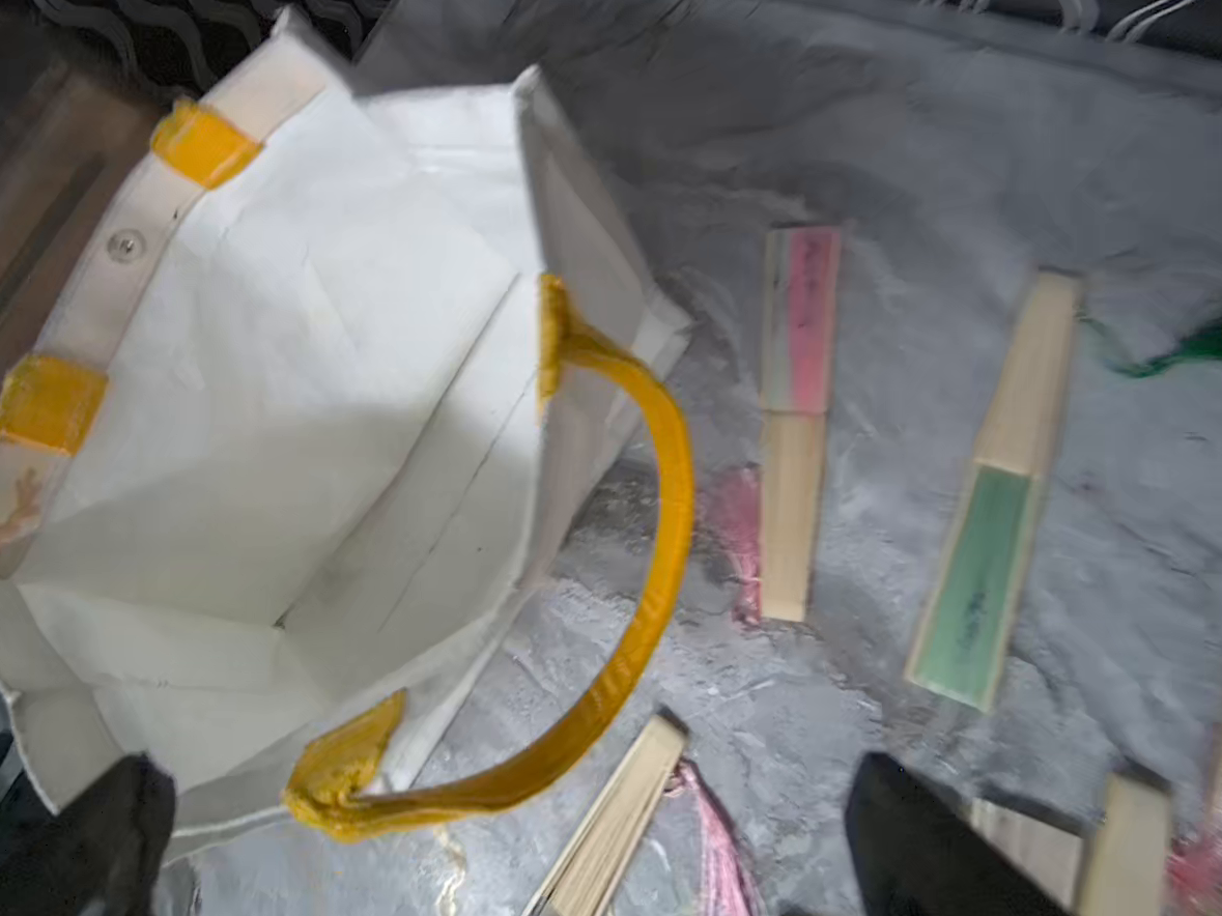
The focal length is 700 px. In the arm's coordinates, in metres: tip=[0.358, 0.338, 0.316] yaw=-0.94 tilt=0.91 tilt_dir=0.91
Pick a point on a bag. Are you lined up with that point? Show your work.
Bag: at (247, 551)
Where the gripper would land if lowered straight down: (715, 745)
Error right in the image: about -0.247 m
Error up in the image: about 0.094 m
Image right, in the arm's axes = (cos(yaw), sin(yaw)) = (cos(-0.94), sin(-0.94)) = (0.590, -0.808)
Image up, in the arm's axes = (-sin(yaw), cos(yaw)) = (0.808, 0.590)
Move = error right * image right + error up * image up = -0.247 * (0.590, -0.808) + 0.094 * (0.808, 0.590) = (-0.070, 0.255) m
Goal = tip + move = (0.358, 0.338) + (-0.070, 0.255) = (0.288, 0.593) m
Length of the move = sqrt((-0.070)^2 + 0.255^2) = 0.264 m
Lined up (within 0.02 m)? 0.264 >= 0.02, so no
